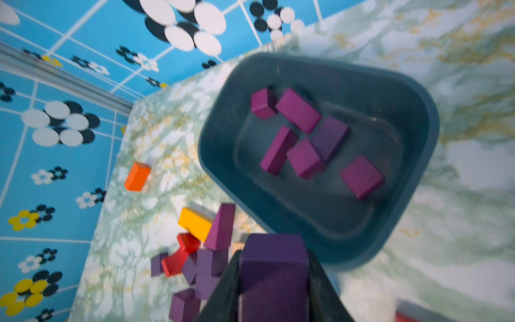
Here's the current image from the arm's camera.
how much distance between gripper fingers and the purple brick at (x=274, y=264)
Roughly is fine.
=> 2 centimeters.
